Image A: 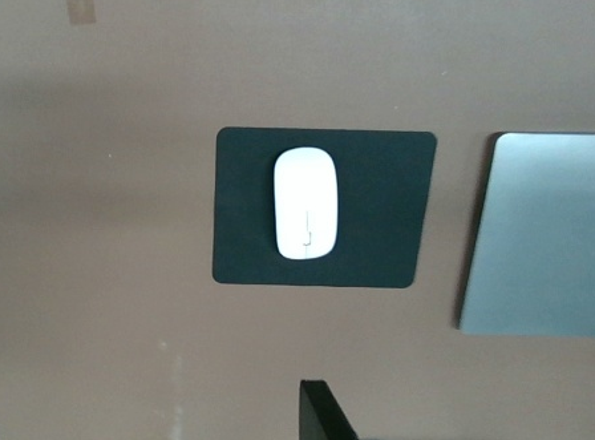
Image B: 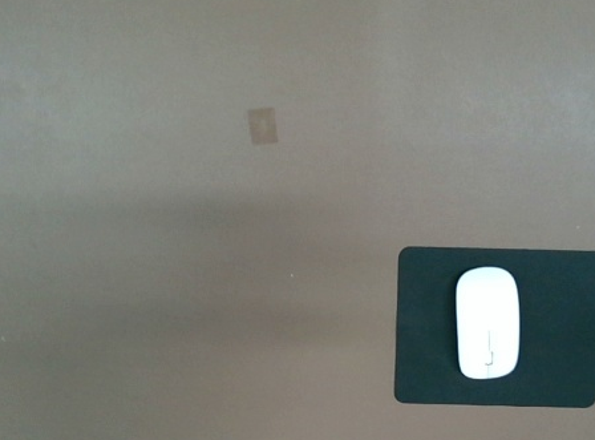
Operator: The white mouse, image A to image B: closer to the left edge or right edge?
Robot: right edge
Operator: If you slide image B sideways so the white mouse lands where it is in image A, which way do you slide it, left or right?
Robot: left
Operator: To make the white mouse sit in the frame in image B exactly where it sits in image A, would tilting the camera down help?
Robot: yes
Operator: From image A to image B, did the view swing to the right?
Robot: no
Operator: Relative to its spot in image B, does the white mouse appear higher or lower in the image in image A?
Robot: higher
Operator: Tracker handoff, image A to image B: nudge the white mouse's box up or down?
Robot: down
